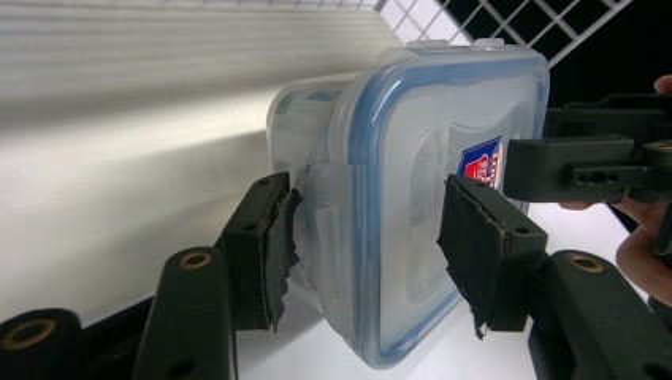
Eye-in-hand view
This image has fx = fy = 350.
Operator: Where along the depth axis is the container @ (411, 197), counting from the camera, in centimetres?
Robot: 10 centimetres or so.
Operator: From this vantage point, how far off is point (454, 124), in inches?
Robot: 4 inches.
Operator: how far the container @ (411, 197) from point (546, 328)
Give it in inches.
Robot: Around 2 inches.
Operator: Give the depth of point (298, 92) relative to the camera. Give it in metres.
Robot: It's roughly 0.11 metres from the lens.
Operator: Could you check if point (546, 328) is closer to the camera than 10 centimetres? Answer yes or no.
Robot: yes
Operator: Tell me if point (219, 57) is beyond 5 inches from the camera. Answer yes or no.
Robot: yes
